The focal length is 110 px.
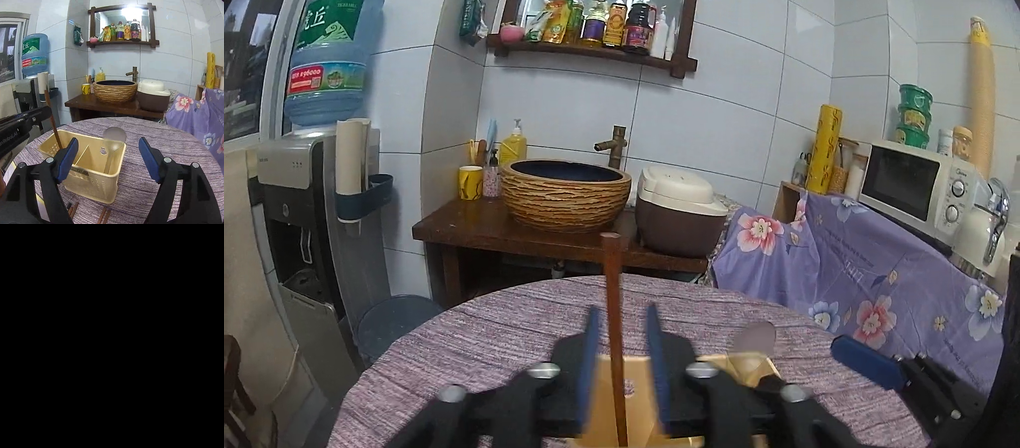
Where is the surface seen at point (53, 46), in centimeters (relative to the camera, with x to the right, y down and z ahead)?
(-53.1, -60.7, 72.8)

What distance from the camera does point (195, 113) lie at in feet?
1.808

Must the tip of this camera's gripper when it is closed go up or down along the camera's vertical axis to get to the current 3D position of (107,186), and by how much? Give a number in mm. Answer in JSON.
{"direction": "down", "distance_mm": 78}

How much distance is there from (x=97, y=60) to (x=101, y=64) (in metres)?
0.064

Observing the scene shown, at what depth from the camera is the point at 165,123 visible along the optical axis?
661mm

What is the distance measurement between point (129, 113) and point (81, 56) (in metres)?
0.785

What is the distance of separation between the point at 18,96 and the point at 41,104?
1.011 ft

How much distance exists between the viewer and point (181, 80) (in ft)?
3.002

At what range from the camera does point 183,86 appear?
0.932 m

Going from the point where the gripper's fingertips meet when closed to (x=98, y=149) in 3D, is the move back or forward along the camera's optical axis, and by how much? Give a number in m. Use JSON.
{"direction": "forward", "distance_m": 0.061}

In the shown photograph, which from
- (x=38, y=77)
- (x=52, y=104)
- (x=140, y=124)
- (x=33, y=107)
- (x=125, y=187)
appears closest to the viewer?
(x=125, y=187)

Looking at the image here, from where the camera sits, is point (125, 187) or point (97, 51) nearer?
point (125, 187)

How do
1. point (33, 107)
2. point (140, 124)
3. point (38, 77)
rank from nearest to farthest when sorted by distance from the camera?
point (140, 124)
point (38, 77)
point (33, 107)

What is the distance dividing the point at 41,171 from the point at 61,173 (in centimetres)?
1.6

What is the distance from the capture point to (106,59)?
105.4 centimetres

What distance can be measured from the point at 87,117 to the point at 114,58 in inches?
26.83

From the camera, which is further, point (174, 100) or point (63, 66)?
point (63, 66)

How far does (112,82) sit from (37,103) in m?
0.724

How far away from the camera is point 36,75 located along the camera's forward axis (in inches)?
27.13

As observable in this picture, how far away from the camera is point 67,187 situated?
0.203 metres

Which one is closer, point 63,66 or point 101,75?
point 63,66

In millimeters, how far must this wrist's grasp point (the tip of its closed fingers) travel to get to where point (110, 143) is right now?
36

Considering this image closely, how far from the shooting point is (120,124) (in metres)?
0.517

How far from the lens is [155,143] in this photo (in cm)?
38.2

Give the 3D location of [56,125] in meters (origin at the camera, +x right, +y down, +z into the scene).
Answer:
(-0.567, 0.141, 0.980)

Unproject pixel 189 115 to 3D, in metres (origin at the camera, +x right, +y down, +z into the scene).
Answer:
(0.509, 0.023, 0.561)

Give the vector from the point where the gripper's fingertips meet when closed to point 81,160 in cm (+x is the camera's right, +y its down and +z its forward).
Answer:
(-5.2, 5.4, 4.6)
